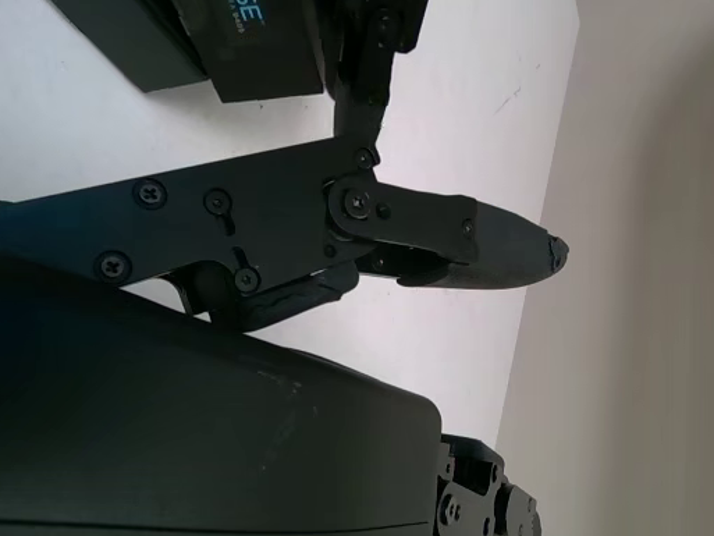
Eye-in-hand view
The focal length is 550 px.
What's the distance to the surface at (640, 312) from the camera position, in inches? 28.9 in
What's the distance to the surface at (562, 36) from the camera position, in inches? 33.9 in
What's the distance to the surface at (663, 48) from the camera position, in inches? 34.0 in
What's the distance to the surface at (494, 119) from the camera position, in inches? 24.3 in
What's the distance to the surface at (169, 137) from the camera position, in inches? 9.9 in
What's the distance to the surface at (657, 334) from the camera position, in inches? 28.2 in
